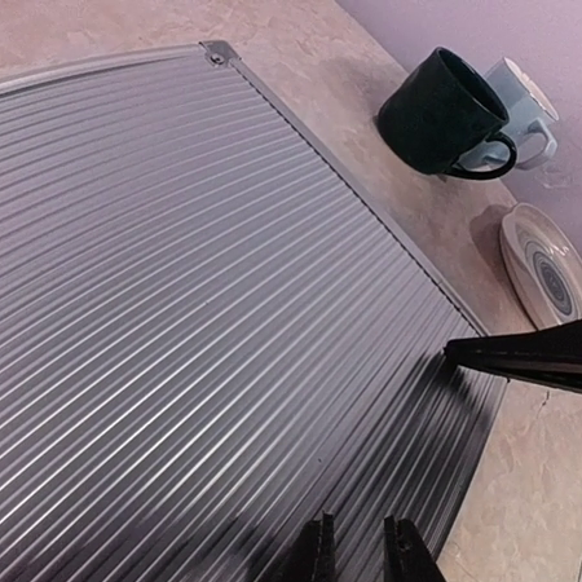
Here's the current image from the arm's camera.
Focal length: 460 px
Operator: My fingers vs the dark mug: how far apart, left to right?
Robot: right: 7.3 centimeters
Operator: Which vertical way does the arm shift, in its camera's picture, to aim straight at the dark mug?
Robot: up
Operator: Still short of the dark mug after the jaws advance 20 centimeters straight ahead?
Robot: yes
